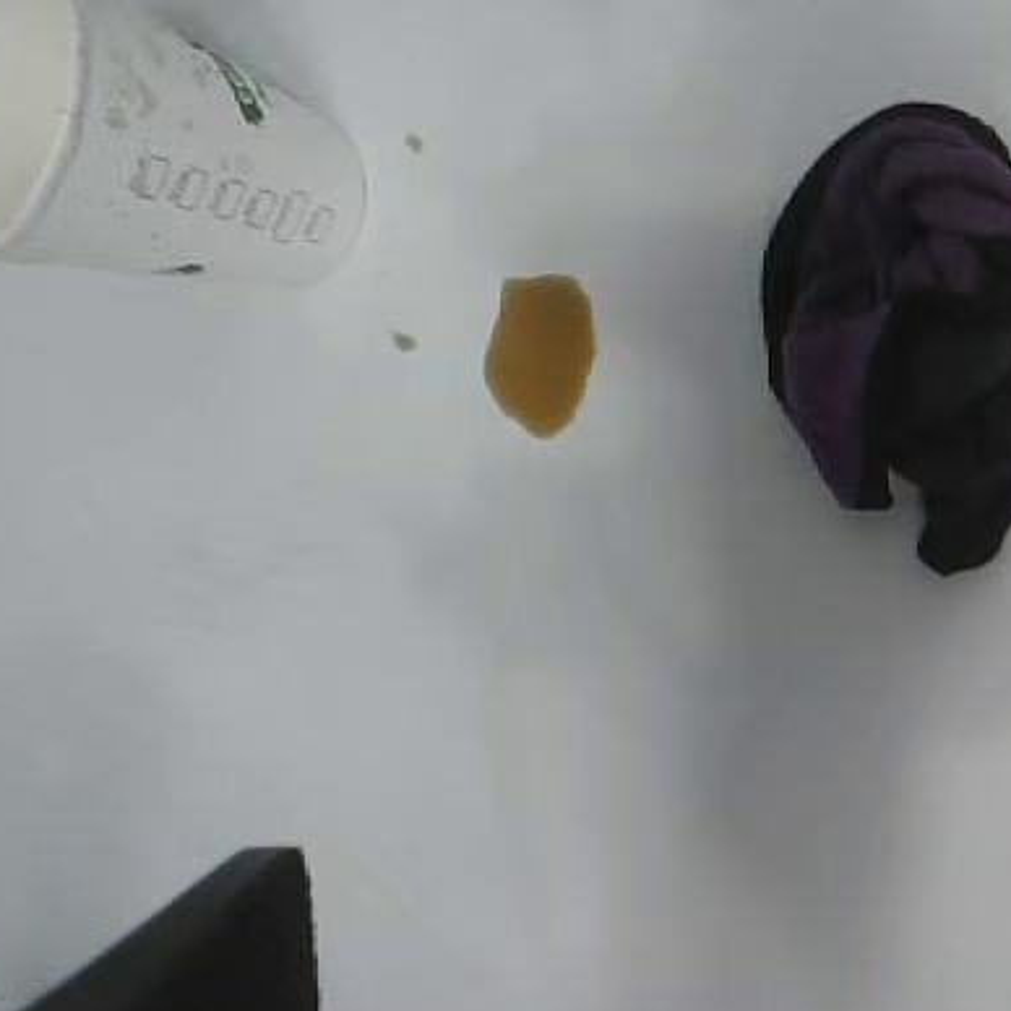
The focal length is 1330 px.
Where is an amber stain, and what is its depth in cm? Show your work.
Position in the image: (538, 355)
Edge pixels: (523, 426), (560, 276)
Span in pixels = √((560 - 523)² + (426 - 276)²) = 154 px
Actual span ≈ 4.5 cm
Distance = focal length · actual span / span in pixels = 1330 · 4.5 / 154 = 38.9 cm
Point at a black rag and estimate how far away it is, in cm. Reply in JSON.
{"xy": [934, 327], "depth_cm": 28.5}
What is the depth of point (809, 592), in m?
0.357
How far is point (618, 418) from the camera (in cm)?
38.8
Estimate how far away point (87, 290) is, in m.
0.498
